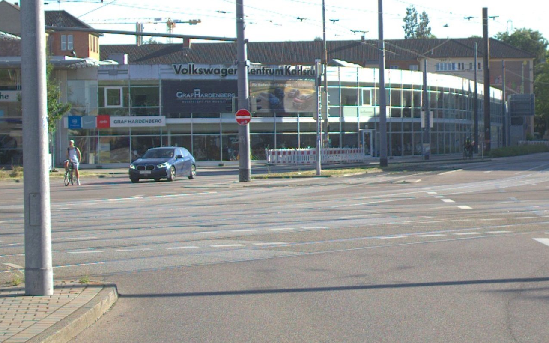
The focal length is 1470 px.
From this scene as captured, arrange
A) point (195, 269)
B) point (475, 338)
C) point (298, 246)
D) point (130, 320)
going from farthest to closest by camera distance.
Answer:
point (298, 246) → point (195, 269) → point (130, 320) → point (475, 338)

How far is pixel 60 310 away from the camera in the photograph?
41.5 ft

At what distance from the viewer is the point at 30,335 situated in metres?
11.0

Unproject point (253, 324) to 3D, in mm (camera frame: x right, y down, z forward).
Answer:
(-180, 1316, 12689)

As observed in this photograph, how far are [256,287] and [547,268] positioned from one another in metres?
4.23

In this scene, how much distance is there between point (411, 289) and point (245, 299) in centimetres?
208

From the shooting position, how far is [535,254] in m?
19.9

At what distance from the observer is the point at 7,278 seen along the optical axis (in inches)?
671

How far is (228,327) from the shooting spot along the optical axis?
1252 cm

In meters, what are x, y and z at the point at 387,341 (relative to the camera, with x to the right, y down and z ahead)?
(0.91, 1.37, 11.81)

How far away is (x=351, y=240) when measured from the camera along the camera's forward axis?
2253 centimetres

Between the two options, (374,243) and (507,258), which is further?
(374,243)

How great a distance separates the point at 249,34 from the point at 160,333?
4344cm

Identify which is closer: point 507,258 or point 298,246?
point 507,258

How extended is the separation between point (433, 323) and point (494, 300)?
207 cm

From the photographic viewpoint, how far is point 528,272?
1762cm

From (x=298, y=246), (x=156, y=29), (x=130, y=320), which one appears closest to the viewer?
(x=130, y=320)

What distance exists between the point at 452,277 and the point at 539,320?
3740 millimetres

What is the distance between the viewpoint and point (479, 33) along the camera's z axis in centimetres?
5978

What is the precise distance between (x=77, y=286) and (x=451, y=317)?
3.75 m

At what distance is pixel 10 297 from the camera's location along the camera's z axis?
539 inches

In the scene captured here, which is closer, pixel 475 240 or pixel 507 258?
pixel 507 258

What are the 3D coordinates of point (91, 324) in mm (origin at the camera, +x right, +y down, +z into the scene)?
(-1489, 1241, 11984)
